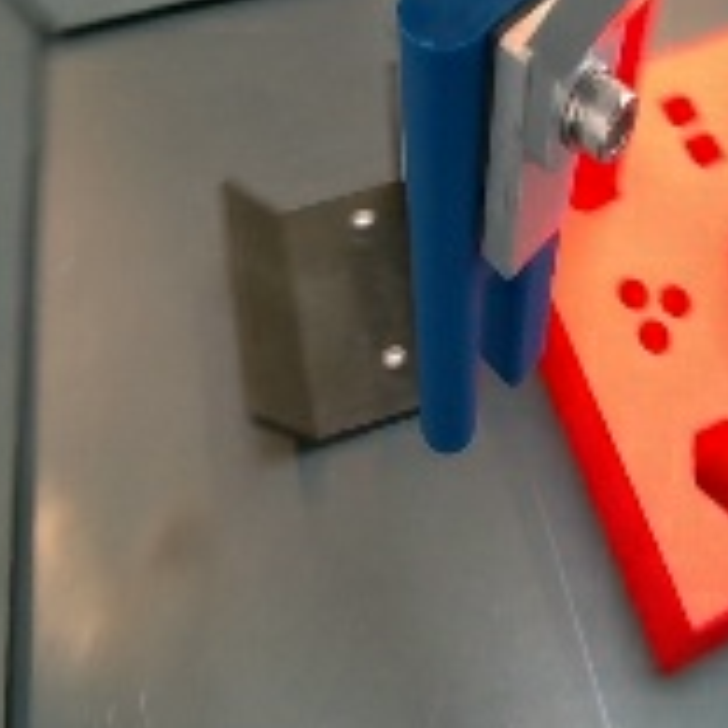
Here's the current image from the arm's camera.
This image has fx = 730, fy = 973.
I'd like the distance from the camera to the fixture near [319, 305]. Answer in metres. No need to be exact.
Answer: 0.41 m
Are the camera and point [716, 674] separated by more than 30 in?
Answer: no
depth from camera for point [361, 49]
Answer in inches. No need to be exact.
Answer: 20 in
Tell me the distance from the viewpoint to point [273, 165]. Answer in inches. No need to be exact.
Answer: 18 in
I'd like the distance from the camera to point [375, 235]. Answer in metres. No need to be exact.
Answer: 0.43 m
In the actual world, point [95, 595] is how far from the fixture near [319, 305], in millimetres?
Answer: 155 mm
